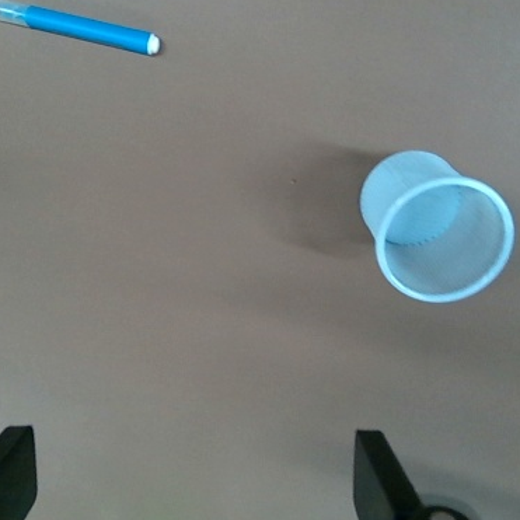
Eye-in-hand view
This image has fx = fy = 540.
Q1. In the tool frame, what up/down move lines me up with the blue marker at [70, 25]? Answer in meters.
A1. You'd move 0.194 m up.

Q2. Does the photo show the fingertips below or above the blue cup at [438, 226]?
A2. In the photo, the fingertips are below the blue cup at [438, 226].

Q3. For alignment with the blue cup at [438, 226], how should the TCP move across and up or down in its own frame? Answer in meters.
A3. Shift 0.182 m right and 0.041 m up.

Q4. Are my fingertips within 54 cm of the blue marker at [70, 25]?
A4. yes

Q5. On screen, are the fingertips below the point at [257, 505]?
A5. No.

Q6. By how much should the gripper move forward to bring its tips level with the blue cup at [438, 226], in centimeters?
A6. 29.5 cm in the pointing direction.

